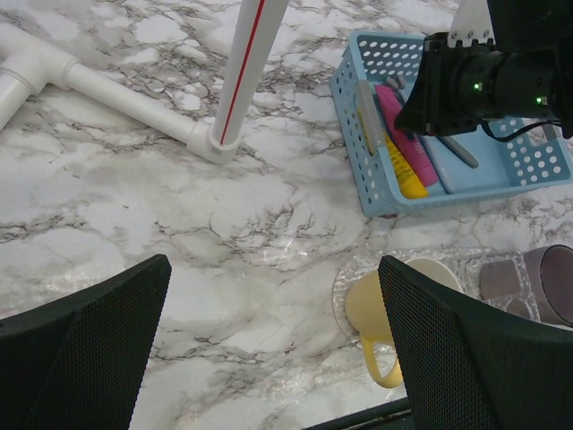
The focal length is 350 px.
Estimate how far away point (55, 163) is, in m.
0.334
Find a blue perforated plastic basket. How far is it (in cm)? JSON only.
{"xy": [514, 167], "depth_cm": 51.5}
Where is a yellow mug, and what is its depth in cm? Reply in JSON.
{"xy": [364, 308], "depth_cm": 32.9}
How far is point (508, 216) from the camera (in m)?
0.513
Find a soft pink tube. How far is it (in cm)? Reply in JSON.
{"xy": [408, 145], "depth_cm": 44.8}
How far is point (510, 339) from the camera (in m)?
0.062
